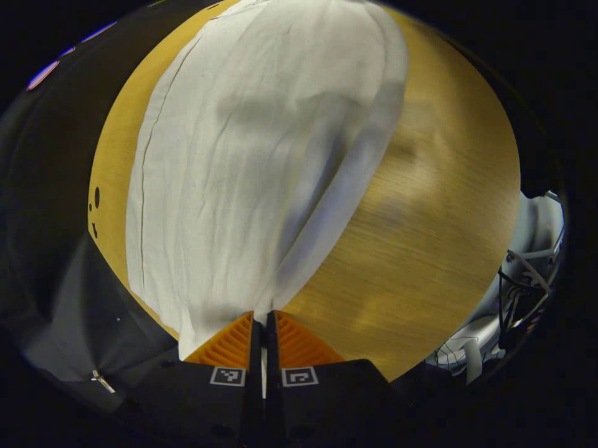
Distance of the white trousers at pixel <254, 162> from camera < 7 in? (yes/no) Yes
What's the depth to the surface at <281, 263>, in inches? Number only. 4.8
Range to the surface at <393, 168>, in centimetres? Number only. 10.1
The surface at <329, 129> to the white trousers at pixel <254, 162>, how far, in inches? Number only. 2.2
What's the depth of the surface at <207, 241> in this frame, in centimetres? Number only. 14.4
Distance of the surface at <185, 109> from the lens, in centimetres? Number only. 15.4
